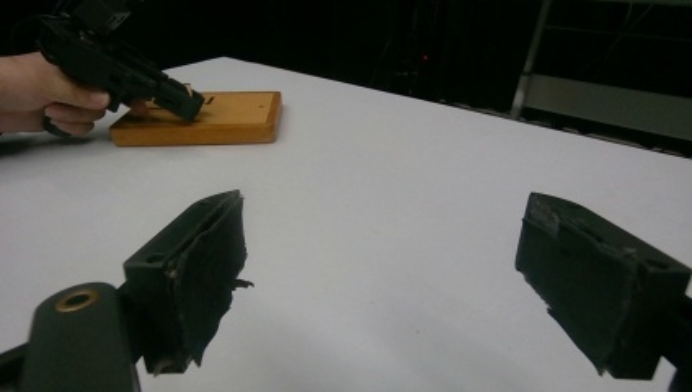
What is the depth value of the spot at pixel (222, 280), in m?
0.082 m
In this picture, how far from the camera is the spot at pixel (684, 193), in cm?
31.8 cm
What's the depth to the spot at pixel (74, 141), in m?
0.389 m
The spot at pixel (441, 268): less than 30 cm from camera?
yes
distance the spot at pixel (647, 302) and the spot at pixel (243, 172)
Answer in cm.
31.7 cm
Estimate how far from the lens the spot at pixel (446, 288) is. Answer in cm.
22.2 cm
